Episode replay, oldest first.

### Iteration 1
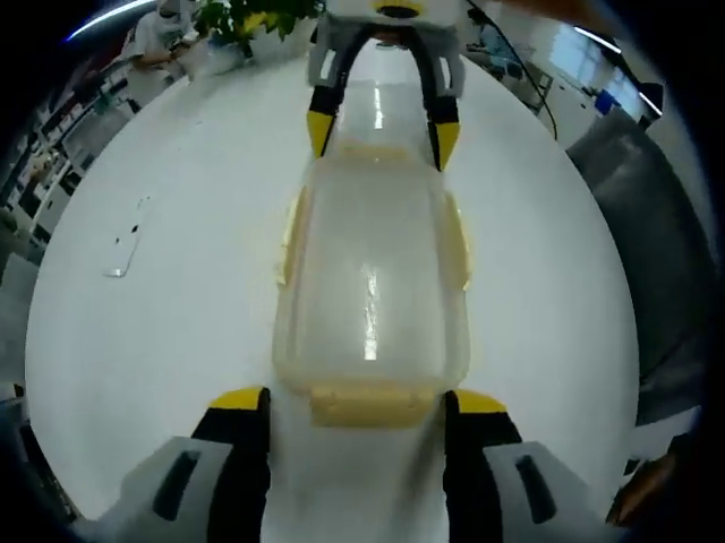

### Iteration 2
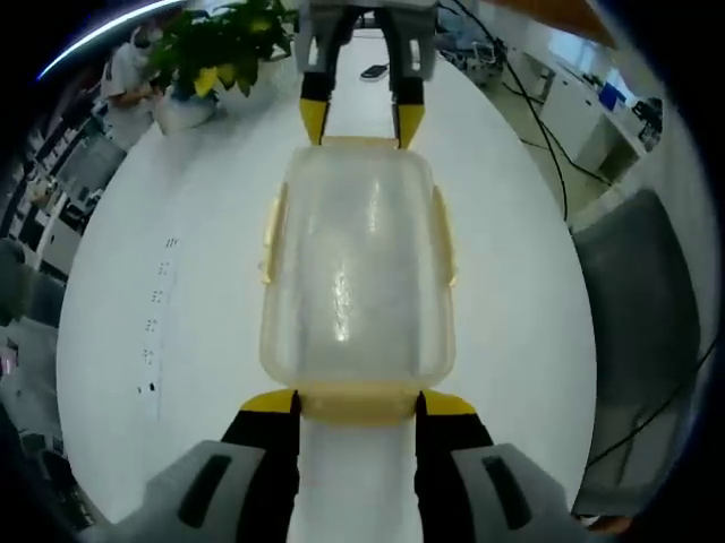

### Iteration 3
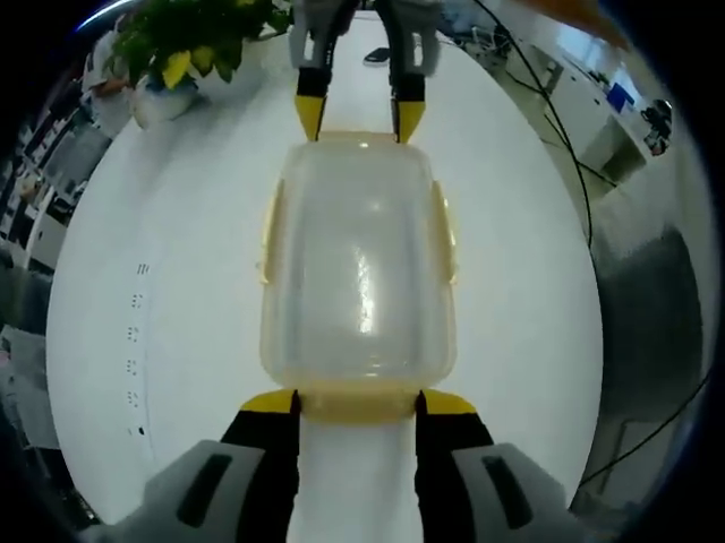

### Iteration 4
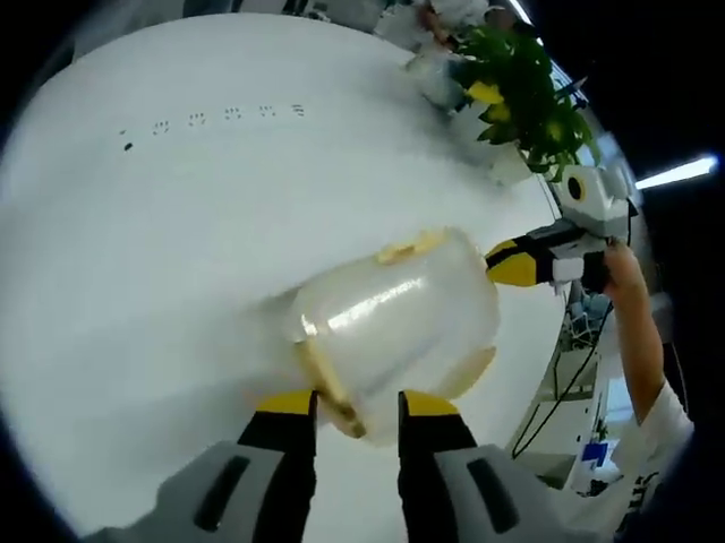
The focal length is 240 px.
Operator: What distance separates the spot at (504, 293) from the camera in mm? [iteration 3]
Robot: From where the picture was taken, the spot at (504, 293) is about 203 mm away.
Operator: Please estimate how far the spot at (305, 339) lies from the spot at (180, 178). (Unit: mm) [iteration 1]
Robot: In the real scene, the spot at (305, 339) and the spot at (180, 178) are separated by 240 mm, point to point.
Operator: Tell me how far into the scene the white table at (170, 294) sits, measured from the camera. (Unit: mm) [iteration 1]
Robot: The scene depth at the white table at (170, 294) is 144 mm.
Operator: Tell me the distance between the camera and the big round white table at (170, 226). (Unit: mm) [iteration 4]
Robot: Looking through the camera, the big round white table at (170, 226) is about 146 mm away.
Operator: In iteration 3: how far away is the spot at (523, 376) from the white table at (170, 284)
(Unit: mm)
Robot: The segment joining the white table at (170, 284) and the spot at (523, 376) has a length of 386 mm.
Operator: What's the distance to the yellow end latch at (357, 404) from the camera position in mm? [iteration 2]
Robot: Looking through the camera, the yellow end latch at (357, 404) is about 106 mm away.
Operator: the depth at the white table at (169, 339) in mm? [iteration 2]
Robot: The white table at (169, 339) appears at a camera distance of 225 mm.
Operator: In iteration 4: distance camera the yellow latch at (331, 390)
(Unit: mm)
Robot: Along the camera's viewing axis, the yellow latch at (331, 390) is 108 mm out.
